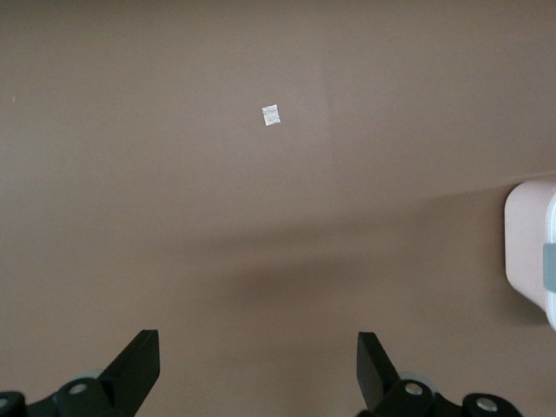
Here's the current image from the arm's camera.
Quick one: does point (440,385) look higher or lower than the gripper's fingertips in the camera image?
lower

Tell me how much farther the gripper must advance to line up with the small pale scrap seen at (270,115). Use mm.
roughly 390 millimetres

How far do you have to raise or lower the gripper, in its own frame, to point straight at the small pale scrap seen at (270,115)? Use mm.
182 millimetres up

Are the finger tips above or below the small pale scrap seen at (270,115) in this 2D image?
below

